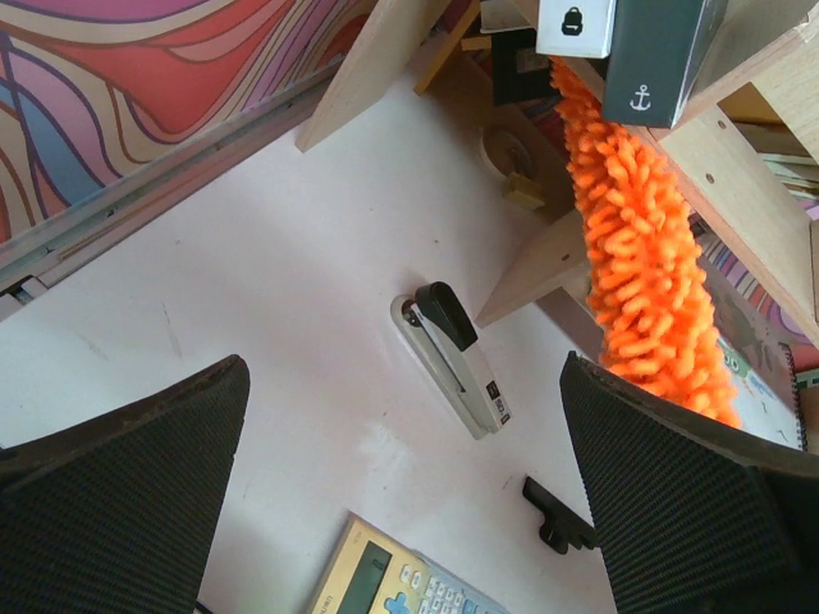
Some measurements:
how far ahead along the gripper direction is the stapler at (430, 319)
7.6 in.
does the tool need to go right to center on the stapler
yes
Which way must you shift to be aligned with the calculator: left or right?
Hmm, left.
